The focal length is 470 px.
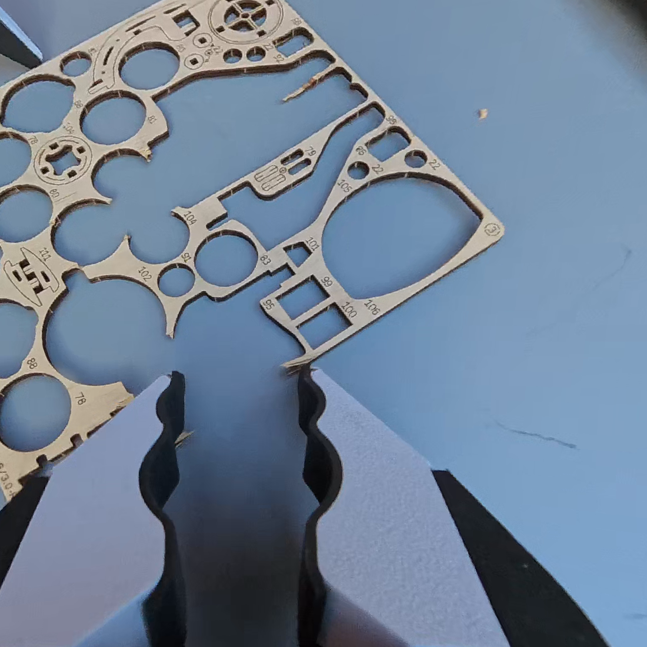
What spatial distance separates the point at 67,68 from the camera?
0.20 metres

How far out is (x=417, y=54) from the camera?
8.58 inches

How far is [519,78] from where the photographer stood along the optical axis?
216mm

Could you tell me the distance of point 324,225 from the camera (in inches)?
7.05

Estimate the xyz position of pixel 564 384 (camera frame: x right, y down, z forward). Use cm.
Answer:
(7.4, 2.2, 16.3)

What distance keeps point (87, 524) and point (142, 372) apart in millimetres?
85

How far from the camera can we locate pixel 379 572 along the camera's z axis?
2.76 inches

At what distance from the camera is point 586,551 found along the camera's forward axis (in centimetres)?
14.1

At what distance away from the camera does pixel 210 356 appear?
0.16 metres

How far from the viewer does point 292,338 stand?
0.16 m

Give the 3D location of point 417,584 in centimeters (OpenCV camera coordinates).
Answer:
(1.4, 4.0, 6.9)

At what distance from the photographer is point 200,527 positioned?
0.13 m

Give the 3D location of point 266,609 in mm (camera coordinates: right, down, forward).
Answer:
(-17, 83, 124)
